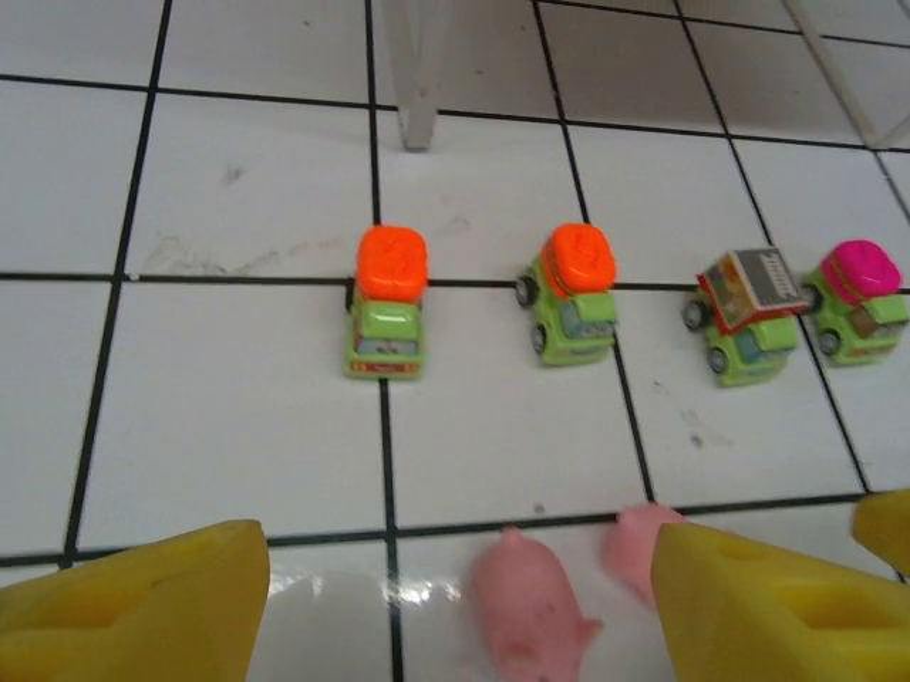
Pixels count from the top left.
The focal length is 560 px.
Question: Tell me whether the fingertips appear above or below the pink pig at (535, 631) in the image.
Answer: above

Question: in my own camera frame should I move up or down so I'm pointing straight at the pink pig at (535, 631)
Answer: down

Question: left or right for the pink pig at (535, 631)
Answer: right

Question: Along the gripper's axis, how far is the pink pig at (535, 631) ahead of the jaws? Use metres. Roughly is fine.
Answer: 0.04

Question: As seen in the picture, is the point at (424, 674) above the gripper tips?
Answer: no

